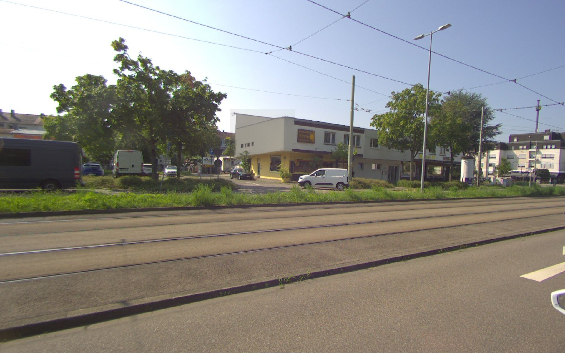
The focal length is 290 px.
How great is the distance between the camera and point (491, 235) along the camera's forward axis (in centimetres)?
739

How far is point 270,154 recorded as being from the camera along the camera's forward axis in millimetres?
39251

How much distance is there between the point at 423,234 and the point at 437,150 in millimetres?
46112

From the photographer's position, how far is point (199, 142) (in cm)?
2841

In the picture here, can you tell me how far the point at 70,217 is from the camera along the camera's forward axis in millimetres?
7342

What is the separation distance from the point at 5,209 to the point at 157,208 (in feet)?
12.0

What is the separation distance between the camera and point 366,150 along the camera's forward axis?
127 ft

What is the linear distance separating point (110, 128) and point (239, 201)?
13.7 metres

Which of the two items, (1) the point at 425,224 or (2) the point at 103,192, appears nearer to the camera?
(1) the point at 425,224

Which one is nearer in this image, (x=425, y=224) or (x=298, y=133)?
(x=425, y=224)

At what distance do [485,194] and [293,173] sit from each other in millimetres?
19872

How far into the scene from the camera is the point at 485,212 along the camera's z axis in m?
11.9

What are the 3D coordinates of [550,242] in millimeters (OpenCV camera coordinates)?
(6296, 1455, 6860)

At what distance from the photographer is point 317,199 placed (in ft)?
42.4

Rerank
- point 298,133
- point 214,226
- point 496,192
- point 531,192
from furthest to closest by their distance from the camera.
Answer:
point 298,133 > point 531,192 > point 496,192 > point 214,226

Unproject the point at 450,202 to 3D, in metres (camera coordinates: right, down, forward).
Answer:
(8.84, 1.23, 15.49)

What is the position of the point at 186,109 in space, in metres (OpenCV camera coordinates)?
(-7.05, -4.80, 20.85)

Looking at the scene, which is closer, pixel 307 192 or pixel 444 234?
pixel 444 234

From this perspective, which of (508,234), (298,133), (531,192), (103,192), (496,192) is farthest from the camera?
(298,133)

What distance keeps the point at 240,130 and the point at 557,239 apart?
1538 inches

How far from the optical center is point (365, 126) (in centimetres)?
3824

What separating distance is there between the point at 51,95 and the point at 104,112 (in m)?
3.99

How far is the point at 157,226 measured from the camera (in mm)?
6762
